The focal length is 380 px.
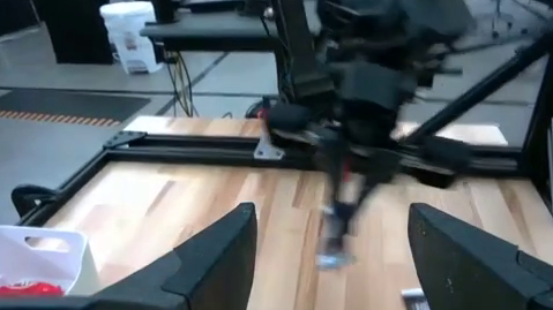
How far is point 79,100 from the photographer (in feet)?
11.149

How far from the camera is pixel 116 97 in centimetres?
338.6

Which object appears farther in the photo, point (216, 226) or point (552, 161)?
point (552, 161)

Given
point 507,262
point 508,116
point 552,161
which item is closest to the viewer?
point 507,262

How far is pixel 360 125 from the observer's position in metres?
0.323

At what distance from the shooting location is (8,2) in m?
4.975

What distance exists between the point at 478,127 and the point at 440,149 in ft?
1.507

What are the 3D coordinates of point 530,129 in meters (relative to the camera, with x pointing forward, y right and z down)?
(0.532, 0.380, -0.038)

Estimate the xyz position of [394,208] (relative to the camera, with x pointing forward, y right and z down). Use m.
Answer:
(0.534, 0.171, 0.077)

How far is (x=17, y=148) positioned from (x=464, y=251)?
10.702 ft

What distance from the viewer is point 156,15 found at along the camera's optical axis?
3.335 ft

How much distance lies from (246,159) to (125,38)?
3386 millimetres

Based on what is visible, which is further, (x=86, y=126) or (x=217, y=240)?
(x=86, y=126)

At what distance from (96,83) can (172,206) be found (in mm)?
3606

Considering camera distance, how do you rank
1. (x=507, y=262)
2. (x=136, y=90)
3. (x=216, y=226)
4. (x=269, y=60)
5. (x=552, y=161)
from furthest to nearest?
(x=269, y=60)
(x=136, y=90)
(x=552, y=161)
(x=216, y=226)
(x=507, y=262)

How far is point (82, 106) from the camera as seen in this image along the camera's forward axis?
329.4 cm

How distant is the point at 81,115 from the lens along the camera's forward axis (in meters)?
3.135

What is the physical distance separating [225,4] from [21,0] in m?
5.385

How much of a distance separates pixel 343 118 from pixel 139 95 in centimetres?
336.3

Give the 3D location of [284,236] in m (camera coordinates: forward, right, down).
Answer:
(0.505, 0.011, 0.110)

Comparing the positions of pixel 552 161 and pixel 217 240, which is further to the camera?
pixel 552 161

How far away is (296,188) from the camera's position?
593mm

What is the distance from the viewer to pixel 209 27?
101.5 centimetres
